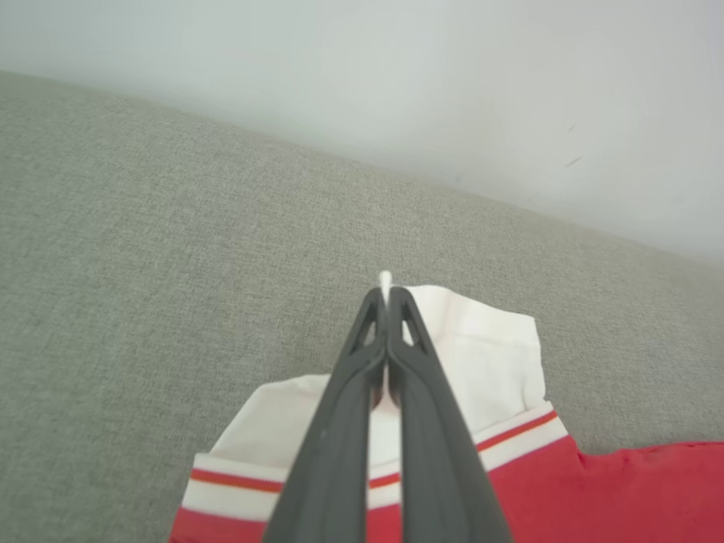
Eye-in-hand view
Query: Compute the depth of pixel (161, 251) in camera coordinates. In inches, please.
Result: I'd say 7.5 inches.
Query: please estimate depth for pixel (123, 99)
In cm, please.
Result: 26.4 centimetres from the camera.
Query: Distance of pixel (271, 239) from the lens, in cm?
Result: Around 21.2 centimetres.
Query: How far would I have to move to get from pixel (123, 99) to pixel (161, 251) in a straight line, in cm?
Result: It comes to 15.2 centimetres.
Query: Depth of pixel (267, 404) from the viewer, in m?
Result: About 0.157 metres from the camera.
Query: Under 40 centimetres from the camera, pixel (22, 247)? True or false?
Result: True.
